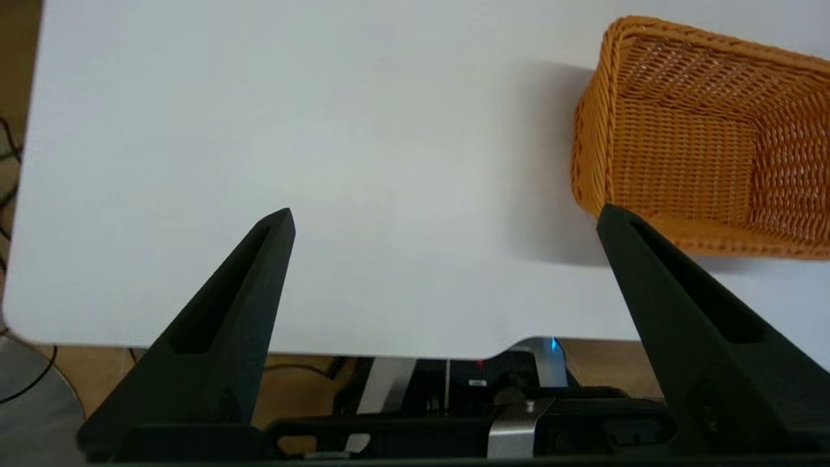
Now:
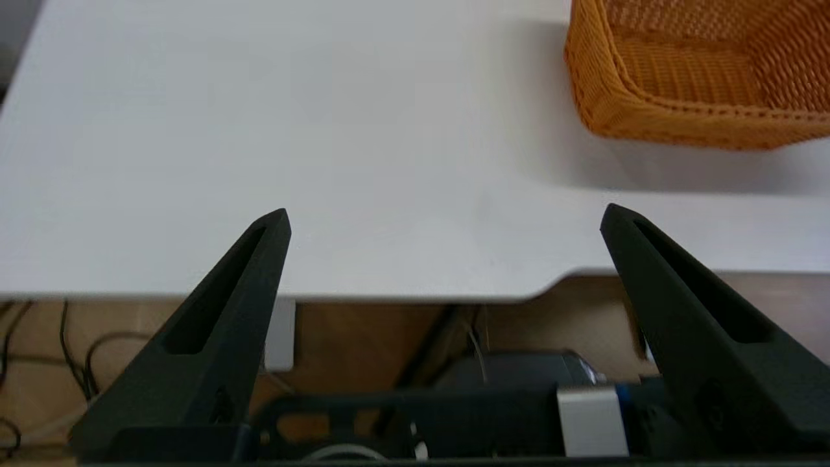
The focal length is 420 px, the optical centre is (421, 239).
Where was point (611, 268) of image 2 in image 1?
[559, 336]
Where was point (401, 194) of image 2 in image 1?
[391, 264]
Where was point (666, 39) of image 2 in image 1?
[682, 102]
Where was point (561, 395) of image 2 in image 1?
[494, 428]
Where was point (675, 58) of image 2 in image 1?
[685, 123]
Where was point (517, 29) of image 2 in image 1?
[534, 78]
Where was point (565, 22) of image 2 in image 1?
[587, 69]
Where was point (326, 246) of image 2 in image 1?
[323, 310]
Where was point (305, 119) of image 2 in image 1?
[311, 182]
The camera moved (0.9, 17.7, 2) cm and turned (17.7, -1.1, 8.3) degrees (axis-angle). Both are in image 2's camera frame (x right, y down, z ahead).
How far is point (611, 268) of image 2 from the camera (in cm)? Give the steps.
Match in image 1: (559, 336)
Lens distortion: small
Corrected for the turn = (559, 336) rotated by (-17.7, 1.1, -8.3) degrees = (610, 463)
Parallax in y = 463 − 268 = 195 px
Pixels from centre = 463 − 239 = 224 px
Depth = (focal length × move down − pixels from centre × move ahead) / parallax = (420 × 17.7 − 224 × 2) / 195 = (7434 − 448) / 195 = 6986 / 195 = 35.8 cm
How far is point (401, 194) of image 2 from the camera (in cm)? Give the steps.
Match in image 1: (391, 264)
Lens distortion: small
Corrected for the turn = (391, 264) rotated by (-17.7, 1.1, -8.3) degrees = (411, 404)
Parallax in y = 404 − 194 = 210 px
Pixels from centre = 404 − 239 = 165 px
Depth = (focal length × move down − pixels from centre × move ahead) / parallax = (420 × 17.7 − 165 × 2) / 210 = (7434 − 330) / 210 = 7104 / 210 = 33.8 cm
